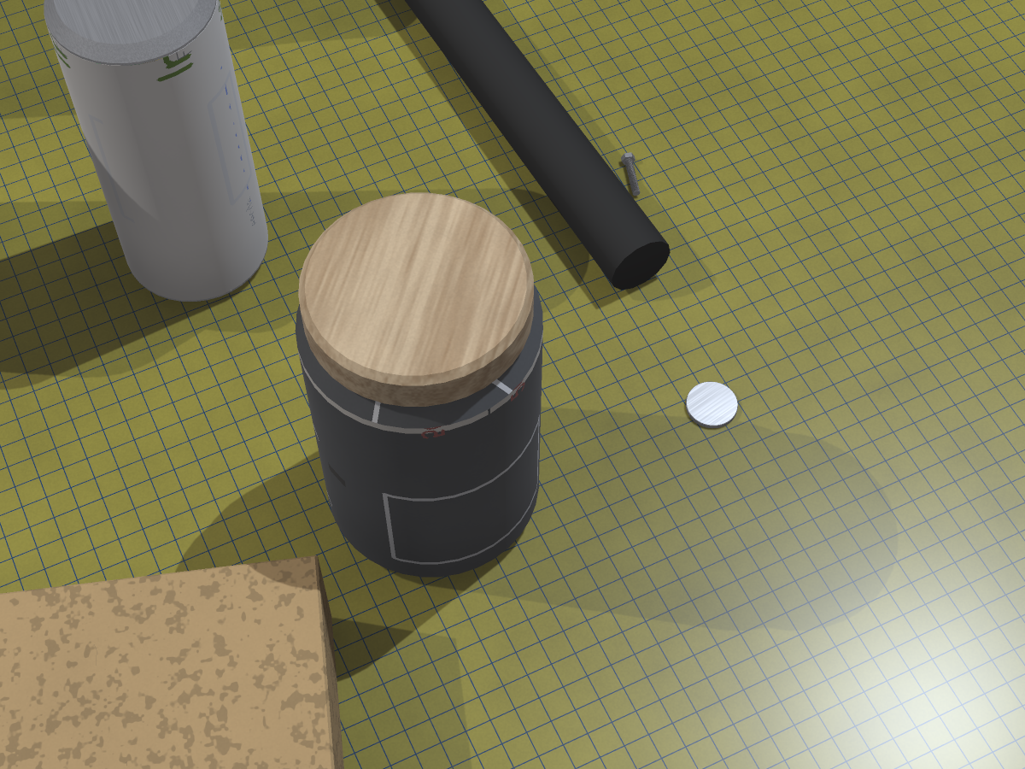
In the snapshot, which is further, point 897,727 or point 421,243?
point 897,727

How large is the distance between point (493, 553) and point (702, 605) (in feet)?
0.233

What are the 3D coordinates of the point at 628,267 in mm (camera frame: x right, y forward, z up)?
(42, 595, 42)

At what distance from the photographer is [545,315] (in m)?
0.604

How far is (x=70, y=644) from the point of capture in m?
0.486

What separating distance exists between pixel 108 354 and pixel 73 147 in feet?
0.326

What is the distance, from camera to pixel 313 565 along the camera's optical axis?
49.9cm

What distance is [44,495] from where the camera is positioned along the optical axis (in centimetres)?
56.6

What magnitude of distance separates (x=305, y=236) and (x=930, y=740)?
0.288 metres

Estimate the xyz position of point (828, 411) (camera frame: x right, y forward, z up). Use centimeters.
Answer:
(11.1, 58.3, -0.9)

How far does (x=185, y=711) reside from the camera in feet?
1.559

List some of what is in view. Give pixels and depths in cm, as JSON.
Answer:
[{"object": "coin", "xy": [711, 404], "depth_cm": 58.2}, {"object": "bolt", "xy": [631, 172], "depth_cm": 63.5}]

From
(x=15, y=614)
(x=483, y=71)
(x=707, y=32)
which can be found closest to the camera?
(x=15, y=614)

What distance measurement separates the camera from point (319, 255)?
0.466 metres

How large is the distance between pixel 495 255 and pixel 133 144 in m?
0.137

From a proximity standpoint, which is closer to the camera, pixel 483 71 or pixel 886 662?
pixel 886 662

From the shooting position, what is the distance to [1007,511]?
1.844 feet

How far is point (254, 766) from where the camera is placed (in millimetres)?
467
